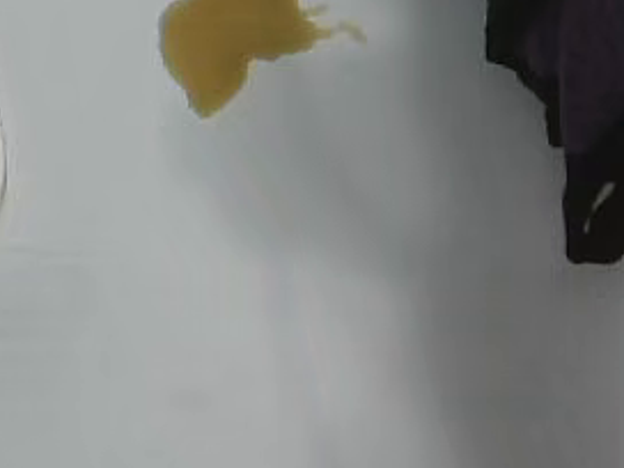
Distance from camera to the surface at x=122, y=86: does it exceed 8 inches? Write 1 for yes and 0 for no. 1
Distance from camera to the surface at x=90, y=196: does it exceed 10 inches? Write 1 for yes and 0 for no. 1
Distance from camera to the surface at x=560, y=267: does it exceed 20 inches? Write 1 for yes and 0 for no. 0
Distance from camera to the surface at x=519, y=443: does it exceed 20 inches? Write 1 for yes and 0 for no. 0
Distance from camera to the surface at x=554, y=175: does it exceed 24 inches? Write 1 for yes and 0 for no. 0
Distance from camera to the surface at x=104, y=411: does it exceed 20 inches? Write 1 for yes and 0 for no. 0
